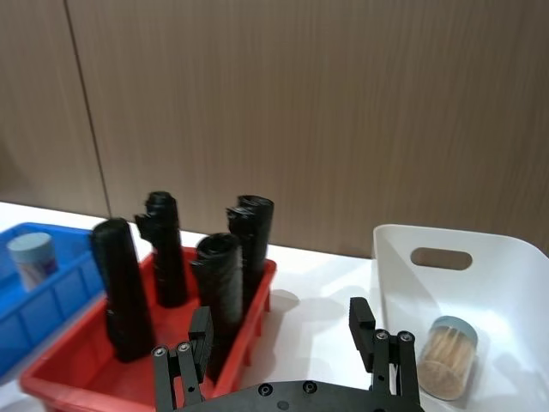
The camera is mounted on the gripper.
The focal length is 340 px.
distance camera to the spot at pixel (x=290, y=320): 45.5 centimeters
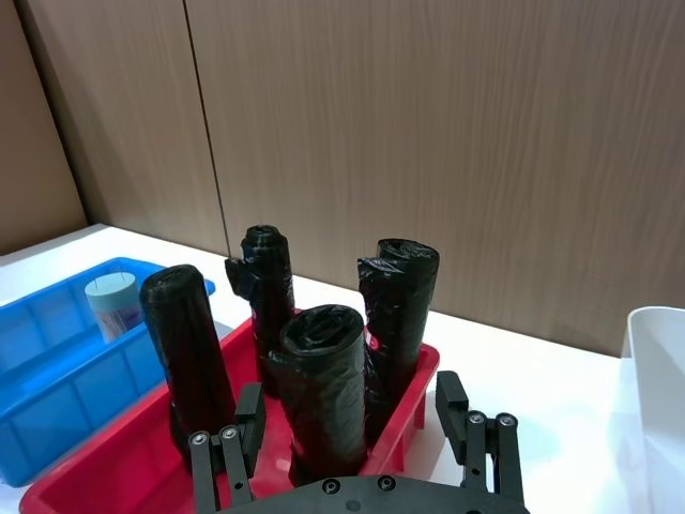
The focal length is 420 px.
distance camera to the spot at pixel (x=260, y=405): 15.0 centimeters
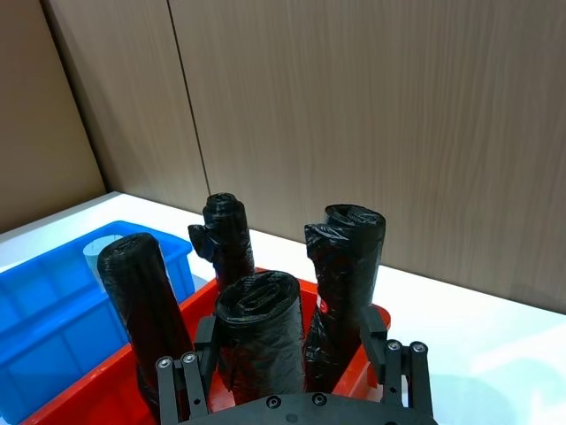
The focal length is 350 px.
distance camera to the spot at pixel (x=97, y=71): 71.8 centimeters
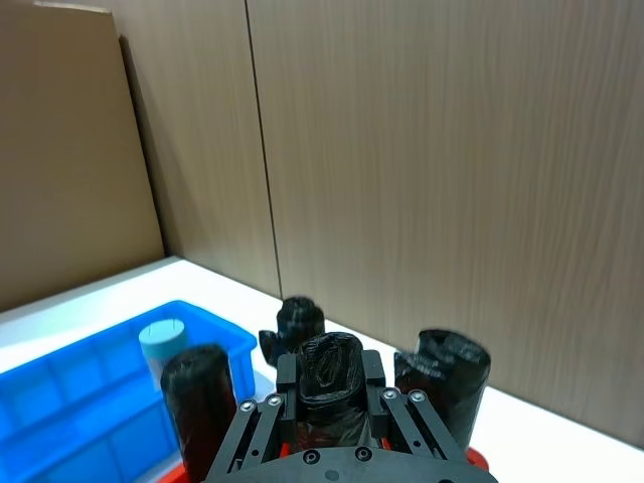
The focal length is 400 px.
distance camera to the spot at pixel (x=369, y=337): 55.8 centimeters
